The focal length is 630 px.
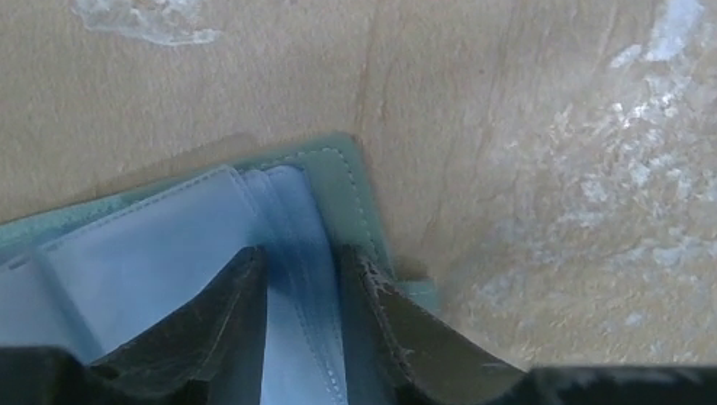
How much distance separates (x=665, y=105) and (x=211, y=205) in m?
0.105

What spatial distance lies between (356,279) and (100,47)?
8.0 cm

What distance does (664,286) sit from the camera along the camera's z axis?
0.155 m

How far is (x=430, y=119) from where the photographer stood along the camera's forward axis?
14.2 cm

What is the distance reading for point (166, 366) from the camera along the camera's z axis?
0.248 feet

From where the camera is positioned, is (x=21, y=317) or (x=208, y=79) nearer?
(x=208, y=79)

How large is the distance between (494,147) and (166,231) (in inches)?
3.21

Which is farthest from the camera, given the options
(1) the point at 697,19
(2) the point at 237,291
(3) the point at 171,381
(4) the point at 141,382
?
(1) the point at 697,19

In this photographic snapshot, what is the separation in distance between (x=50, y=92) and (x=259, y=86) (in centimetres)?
5.1

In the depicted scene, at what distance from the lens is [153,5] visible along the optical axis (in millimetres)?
135

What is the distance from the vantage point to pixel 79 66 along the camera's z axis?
141mm

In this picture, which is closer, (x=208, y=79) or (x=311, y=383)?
(x=208, y=79)

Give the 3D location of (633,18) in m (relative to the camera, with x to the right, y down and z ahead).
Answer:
(0.057, -0.038, 0.131)

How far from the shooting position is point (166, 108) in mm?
144

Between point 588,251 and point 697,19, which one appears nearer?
point 697,19

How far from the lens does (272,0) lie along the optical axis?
133 millimetres

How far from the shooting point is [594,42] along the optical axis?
0.134 meters

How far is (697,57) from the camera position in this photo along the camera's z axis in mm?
134

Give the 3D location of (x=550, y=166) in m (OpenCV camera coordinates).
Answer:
(0.043, -0.008, 0.145)

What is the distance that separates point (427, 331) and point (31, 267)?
11.8 cm

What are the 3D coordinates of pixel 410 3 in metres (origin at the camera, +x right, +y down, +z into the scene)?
(0.011, -0.042, 0.132)

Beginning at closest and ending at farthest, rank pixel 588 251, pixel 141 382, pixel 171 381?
pixel 141 382, pixel 171 381, pixel 588 251

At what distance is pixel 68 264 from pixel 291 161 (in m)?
0.066
